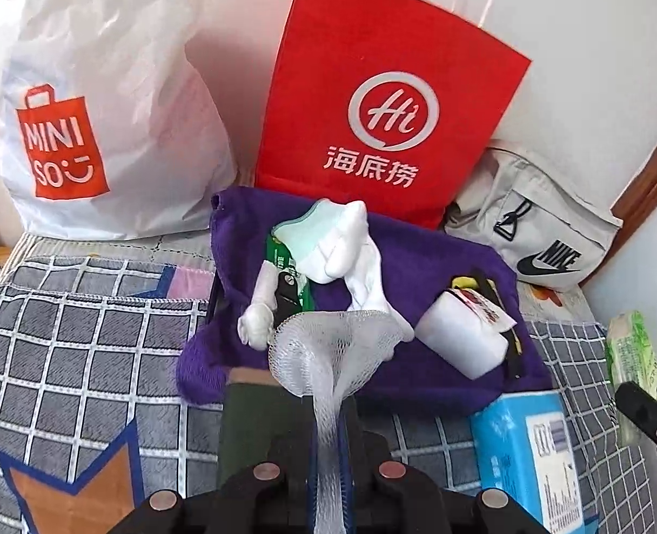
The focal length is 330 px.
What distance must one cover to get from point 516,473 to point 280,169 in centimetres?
35.3

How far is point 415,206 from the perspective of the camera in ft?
1.224

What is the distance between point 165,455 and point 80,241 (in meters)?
0.231

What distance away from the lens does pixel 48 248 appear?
25.5 cm

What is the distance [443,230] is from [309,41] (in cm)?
31.8

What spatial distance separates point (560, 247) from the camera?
39.8 centimetres

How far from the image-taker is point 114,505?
0.143m

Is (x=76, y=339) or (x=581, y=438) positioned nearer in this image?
(x=76, y=339)

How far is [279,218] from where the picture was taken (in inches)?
13.54

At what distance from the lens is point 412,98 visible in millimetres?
275

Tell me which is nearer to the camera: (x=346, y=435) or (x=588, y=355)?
(x=346, y=435)

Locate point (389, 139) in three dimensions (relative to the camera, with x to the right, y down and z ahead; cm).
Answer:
(5.9, -12.8, 30.8)

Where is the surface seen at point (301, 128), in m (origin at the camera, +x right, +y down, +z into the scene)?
(-0.025, -0.133, 0.300)

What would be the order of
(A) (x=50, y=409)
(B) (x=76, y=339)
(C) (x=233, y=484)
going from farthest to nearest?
(B) (x=76, y=339), (A) (x=50, y=409), (C) (x=233, y=484)

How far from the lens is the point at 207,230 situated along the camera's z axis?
1.093 feet

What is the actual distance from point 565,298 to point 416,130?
432 millimetres

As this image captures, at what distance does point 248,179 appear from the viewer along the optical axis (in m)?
0.360

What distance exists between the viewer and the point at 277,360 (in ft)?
0.442

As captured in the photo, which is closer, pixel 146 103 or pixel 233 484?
pixel 233 484

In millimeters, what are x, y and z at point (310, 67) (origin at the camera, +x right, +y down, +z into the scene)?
(-15, -175, 253)

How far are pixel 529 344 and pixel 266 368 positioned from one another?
28.6 centimetres

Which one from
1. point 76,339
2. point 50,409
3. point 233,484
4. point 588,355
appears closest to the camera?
point 233,484
